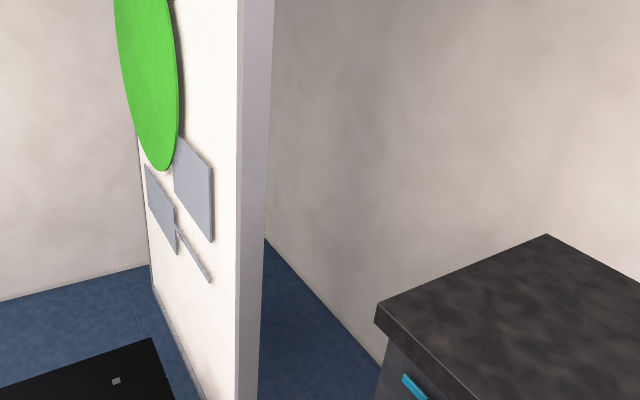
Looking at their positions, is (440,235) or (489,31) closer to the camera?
(489,31)

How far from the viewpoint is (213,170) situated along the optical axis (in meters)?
1.162

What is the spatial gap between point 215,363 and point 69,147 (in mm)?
1844

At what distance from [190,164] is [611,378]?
3.657 ft

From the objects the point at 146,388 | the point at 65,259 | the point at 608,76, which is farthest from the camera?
the point at 65,259

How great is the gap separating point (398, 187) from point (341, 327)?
3.964 ft

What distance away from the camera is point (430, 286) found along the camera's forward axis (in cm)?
67.2

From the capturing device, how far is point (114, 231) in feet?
9.924

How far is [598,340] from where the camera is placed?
1.971ft

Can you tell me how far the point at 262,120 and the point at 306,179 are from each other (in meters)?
2.024

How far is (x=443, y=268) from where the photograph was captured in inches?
80.51

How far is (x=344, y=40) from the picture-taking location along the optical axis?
234.9 centimetres

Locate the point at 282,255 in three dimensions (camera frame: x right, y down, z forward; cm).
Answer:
(-31.6, 46.8, 354.4)

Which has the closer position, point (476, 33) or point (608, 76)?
point (608, 76)

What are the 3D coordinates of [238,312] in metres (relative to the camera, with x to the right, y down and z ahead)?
(-0.231, 0.319, 1.194)

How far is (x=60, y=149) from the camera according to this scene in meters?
2.596

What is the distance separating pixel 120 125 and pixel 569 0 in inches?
98.86

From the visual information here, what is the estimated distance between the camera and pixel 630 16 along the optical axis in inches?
48.79

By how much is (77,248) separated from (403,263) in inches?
88.13

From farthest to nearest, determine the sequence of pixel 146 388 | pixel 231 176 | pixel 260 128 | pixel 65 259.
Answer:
pixel 65 259 > pixel 146 388 > pixel 231 176 > pixel 260 128

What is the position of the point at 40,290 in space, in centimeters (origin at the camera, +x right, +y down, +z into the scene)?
(-193.9, 62.8, 291.8)

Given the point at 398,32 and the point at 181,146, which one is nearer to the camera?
the point at 181,146

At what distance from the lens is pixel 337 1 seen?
7.667ft
